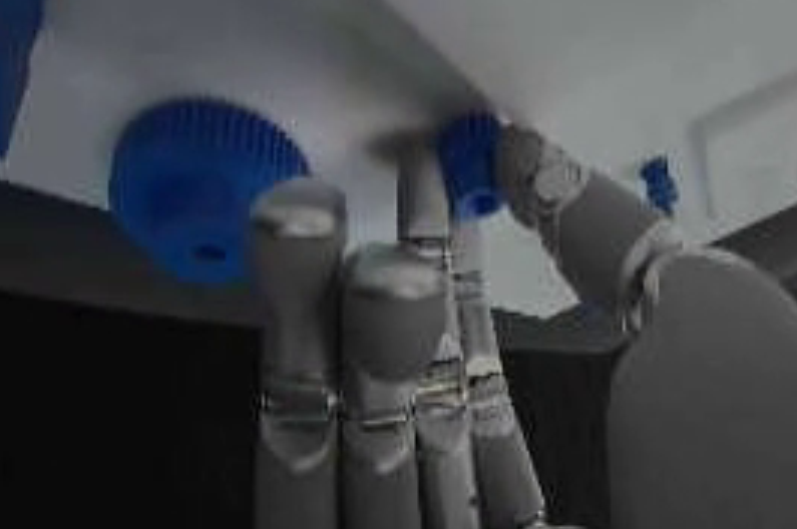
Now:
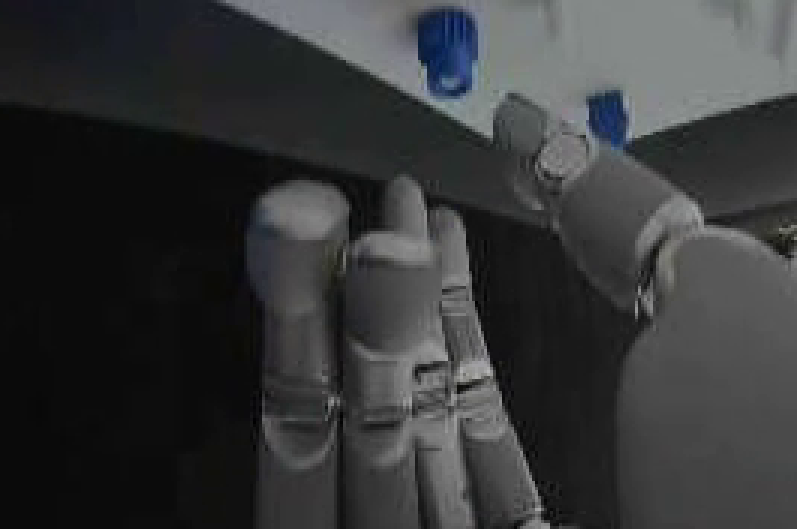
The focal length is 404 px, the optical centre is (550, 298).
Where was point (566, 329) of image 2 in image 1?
[577, 432]
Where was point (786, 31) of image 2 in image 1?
[714, 210]
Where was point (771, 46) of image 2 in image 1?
[707, 216]
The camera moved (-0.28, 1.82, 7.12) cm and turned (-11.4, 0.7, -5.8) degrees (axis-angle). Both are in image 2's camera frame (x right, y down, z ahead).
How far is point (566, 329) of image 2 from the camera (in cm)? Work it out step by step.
Match in image 1: (577, 432)
Lens distortion: too large to triangulate
Estimated depth ≈ 129.1 cm
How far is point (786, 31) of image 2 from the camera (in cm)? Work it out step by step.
Match in image 1: (714, 210)
Lens distortion: too large to triangulate
Estimated depth ≈ 14.6 cm
